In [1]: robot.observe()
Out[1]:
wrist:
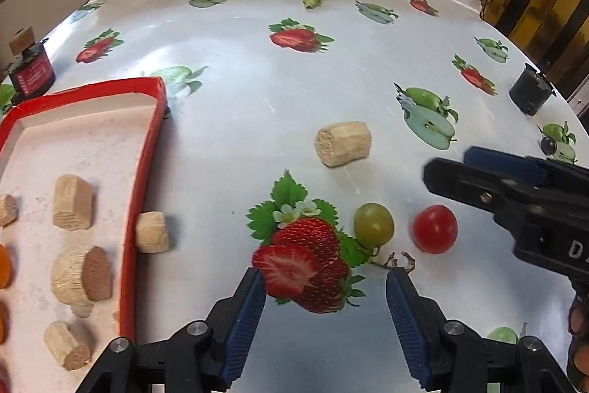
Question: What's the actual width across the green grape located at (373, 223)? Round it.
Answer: 3 centimeters

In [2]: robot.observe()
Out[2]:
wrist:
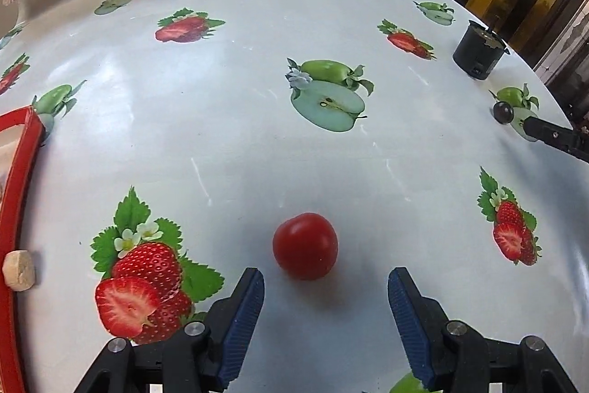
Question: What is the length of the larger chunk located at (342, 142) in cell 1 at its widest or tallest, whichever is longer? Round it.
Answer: 4 centimeters

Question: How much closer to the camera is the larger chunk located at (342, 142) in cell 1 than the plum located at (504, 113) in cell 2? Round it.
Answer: 7 centimeters

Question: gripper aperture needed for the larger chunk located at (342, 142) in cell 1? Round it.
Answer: 3 centimeters

